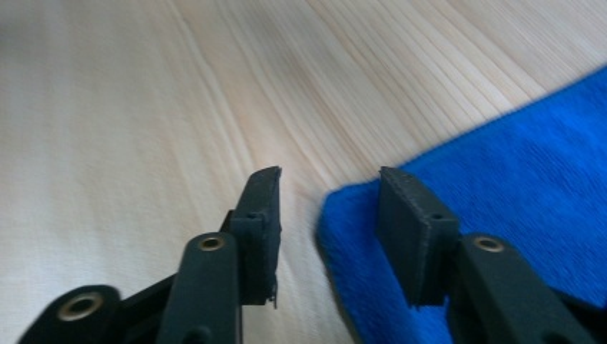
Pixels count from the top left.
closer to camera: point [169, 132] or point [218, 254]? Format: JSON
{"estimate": "point [218, 254]"}
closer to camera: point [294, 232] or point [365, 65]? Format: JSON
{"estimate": "point [294, 232]"}
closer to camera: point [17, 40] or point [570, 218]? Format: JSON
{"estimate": "point [570, 218]"}
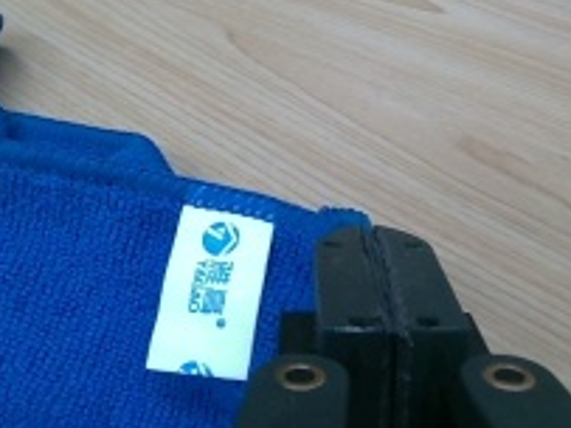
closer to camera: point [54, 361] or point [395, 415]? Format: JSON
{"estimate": "point [395, 415]"}
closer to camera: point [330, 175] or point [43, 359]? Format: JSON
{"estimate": "point [43, 359]"}
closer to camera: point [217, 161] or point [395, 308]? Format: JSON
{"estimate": "point [395, 308]"}
